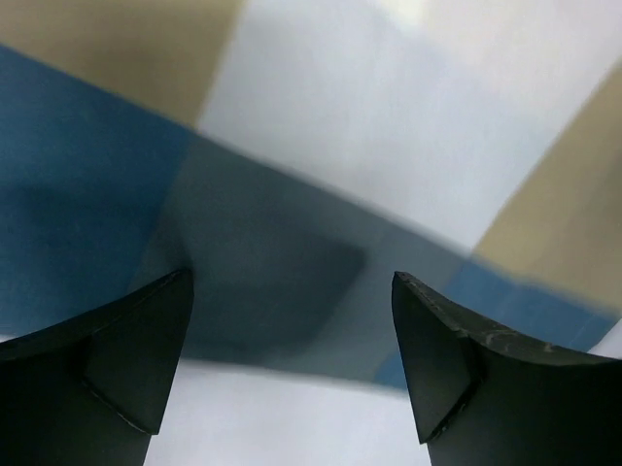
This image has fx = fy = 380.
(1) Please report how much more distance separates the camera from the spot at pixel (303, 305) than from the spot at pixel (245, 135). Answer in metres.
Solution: 0.047
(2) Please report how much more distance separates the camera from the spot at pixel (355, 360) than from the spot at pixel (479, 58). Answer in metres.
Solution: 0.067
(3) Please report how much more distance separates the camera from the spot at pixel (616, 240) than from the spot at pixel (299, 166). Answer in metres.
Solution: 0.090
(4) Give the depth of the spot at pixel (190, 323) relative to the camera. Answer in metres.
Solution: 0.163
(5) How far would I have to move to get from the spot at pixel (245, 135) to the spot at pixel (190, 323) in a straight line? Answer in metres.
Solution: 0.084
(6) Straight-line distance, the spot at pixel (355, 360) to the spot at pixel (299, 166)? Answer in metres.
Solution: 0.121
